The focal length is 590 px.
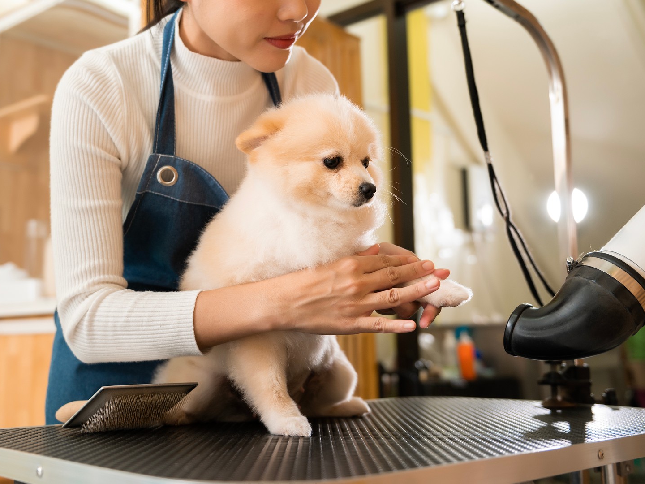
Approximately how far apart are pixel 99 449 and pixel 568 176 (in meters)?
1.06

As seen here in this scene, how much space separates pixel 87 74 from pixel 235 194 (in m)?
0.33

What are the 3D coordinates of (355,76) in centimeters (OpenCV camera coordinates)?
(15, -78, 278)

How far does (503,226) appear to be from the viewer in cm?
293

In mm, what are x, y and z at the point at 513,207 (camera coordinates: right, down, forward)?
(993, -179, 3146)

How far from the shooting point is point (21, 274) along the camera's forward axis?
258 centimetres

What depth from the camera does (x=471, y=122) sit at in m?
3.51

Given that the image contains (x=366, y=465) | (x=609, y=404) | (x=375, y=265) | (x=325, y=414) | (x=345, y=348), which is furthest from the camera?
(x=345, y=348)

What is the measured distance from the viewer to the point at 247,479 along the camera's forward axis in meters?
0.52

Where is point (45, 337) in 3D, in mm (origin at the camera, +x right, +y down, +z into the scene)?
(-1118, 384, 2298)

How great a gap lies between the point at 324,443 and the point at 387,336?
232 cm

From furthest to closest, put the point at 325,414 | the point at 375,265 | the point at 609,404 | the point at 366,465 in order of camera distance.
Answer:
the point at 609,404
the point at 325,414
the point at 375,265
the point at 366,465

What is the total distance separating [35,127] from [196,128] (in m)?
1.94

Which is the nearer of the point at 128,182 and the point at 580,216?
the point at 128,182

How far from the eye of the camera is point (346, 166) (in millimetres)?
913

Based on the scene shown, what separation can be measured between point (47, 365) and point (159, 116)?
1617 mm

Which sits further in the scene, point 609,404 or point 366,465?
point 609,404

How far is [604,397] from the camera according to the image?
1.31 meters

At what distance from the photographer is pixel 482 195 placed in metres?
3.59

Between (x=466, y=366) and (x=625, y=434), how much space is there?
2.68 m

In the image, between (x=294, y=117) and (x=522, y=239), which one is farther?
(x=522, y=239)

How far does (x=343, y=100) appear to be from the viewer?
101 cm

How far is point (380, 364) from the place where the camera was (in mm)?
2930
